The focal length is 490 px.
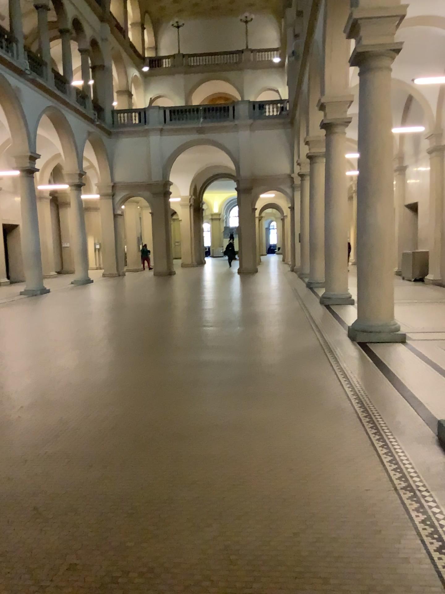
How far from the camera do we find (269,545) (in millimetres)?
2498

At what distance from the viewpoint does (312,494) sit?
2980 mm

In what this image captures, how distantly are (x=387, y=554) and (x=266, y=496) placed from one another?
2.59ft

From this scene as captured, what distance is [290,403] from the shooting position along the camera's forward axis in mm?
4562

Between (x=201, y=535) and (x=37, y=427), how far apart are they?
6.99ft

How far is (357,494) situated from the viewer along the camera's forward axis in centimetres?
296

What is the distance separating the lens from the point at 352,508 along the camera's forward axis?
2.81 m

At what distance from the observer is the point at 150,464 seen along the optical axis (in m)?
3.45

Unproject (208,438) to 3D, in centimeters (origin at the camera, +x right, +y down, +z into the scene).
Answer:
(-10, 116, 386)

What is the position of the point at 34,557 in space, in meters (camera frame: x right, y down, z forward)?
(-0.93, 1.33, 2.45)

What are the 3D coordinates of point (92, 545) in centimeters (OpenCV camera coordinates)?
(-66, 131, 253)

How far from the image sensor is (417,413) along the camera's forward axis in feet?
13.6

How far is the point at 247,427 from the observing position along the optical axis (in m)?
4.08

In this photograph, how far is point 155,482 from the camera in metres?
3.19
